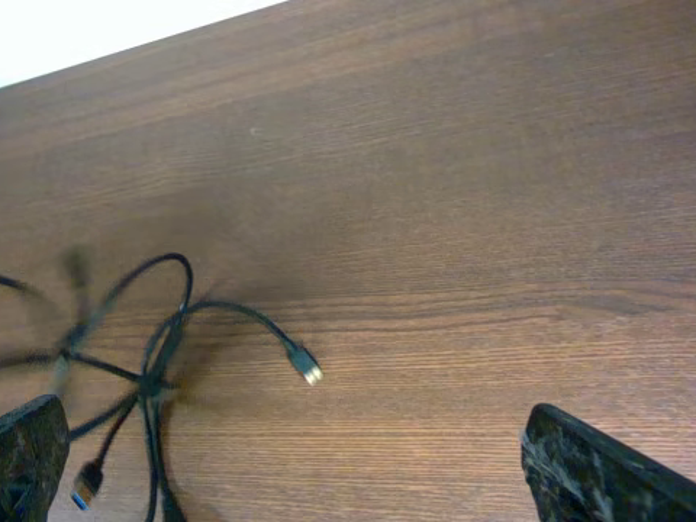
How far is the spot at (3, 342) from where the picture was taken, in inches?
approx. 17.0 inches
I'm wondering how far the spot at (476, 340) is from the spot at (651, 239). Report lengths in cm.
approx. 13.6 centimeters
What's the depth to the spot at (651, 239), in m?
approx. 0.340 meters
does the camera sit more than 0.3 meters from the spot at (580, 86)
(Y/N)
Y
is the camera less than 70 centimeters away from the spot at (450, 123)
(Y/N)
Y
